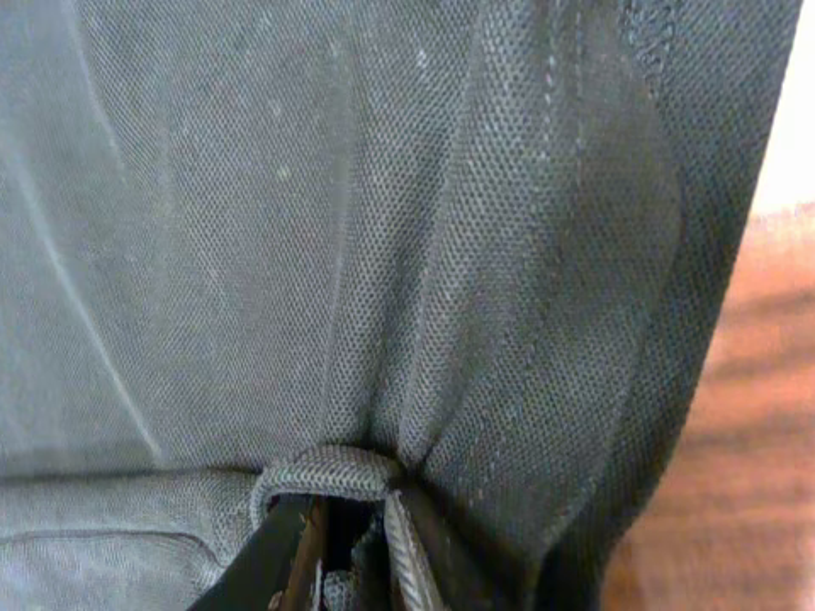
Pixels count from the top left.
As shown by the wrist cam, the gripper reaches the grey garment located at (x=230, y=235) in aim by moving up.
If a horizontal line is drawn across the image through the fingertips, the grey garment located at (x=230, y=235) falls above it.
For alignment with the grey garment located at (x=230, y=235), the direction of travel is left.
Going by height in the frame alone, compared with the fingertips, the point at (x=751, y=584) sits lower.
